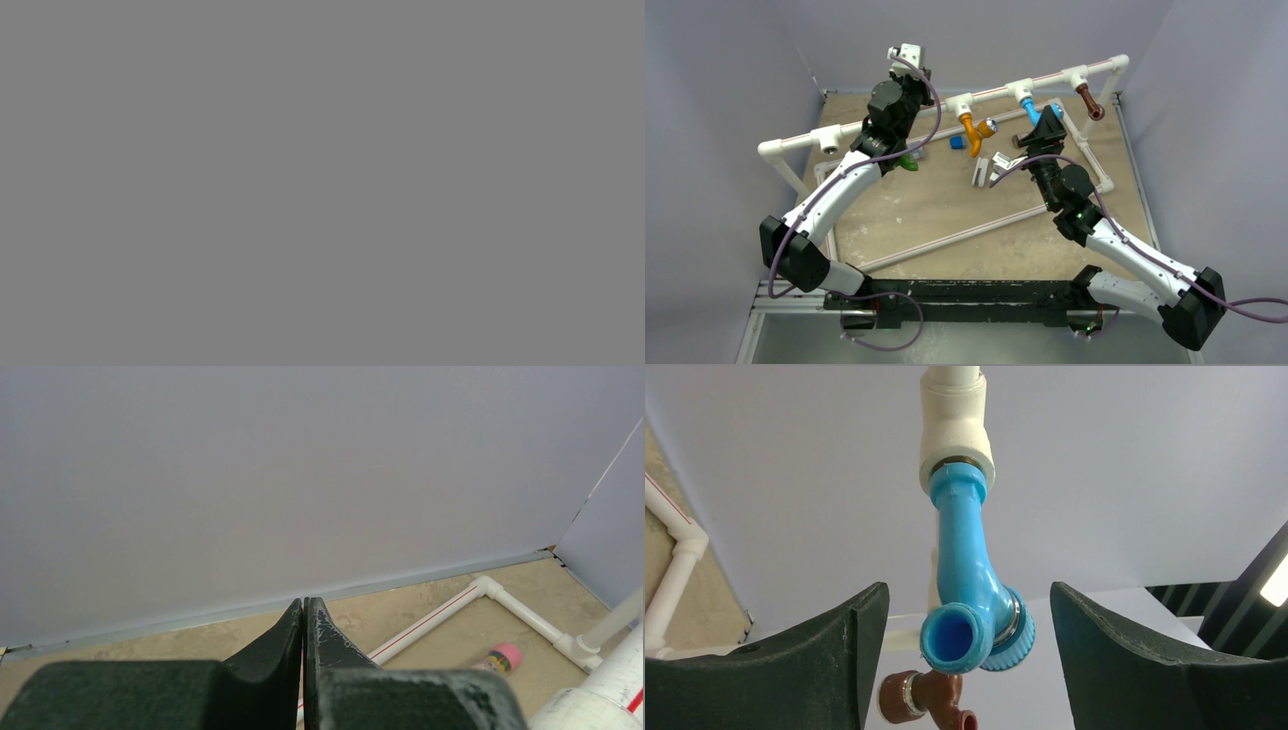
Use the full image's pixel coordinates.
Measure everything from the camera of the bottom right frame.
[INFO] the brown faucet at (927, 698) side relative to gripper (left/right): Left.
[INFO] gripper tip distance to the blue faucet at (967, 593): 0.037 metres.
